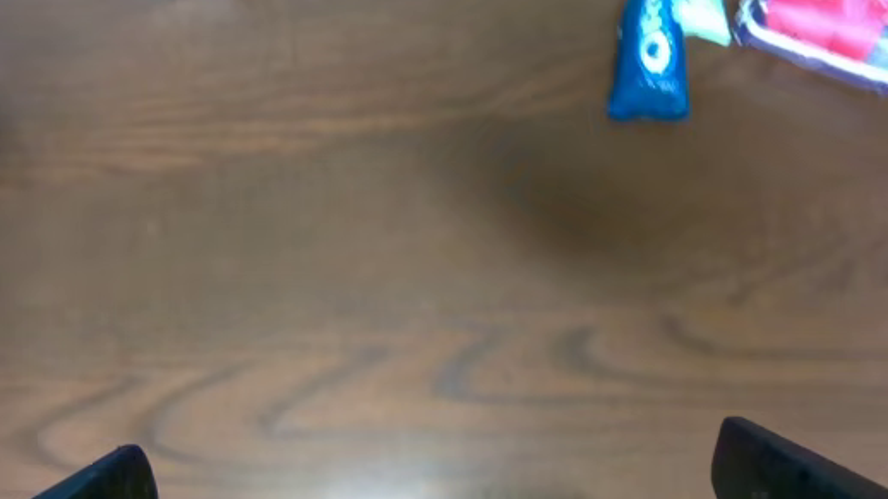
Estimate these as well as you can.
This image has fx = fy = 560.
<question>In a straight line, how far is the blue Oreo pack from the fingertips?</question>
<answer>The gap between the jaw tips and the blue Oreo pack is about 41.7 cm.</answer>
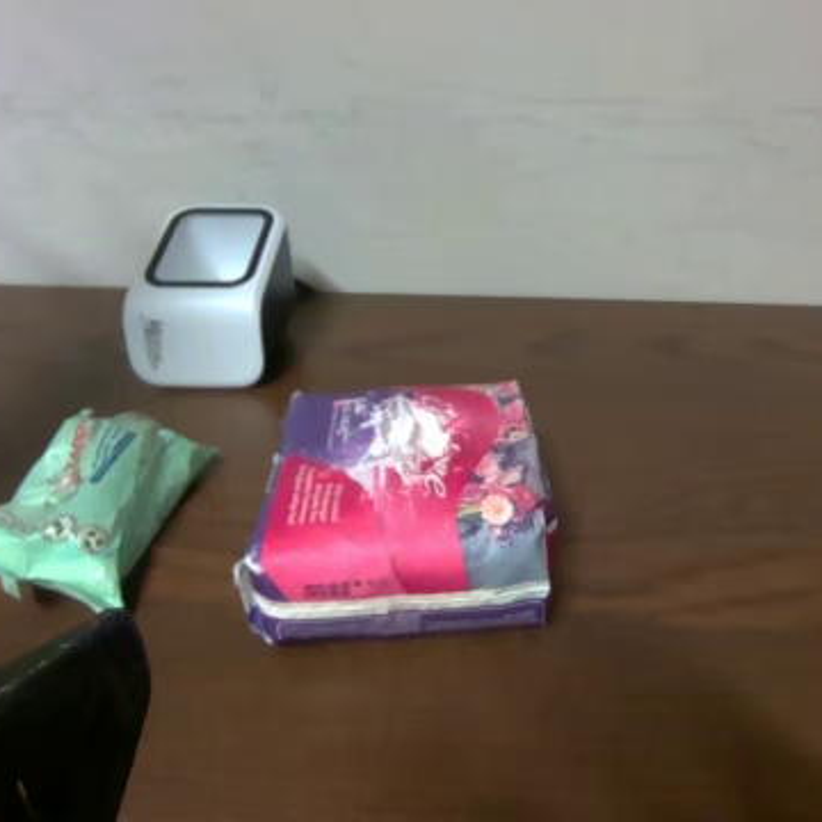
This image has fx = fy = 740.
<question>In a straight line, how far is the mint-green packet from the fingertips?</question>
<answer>The gap between the jaw tips and the mint-green packet is about 28.5 cm.</answer>
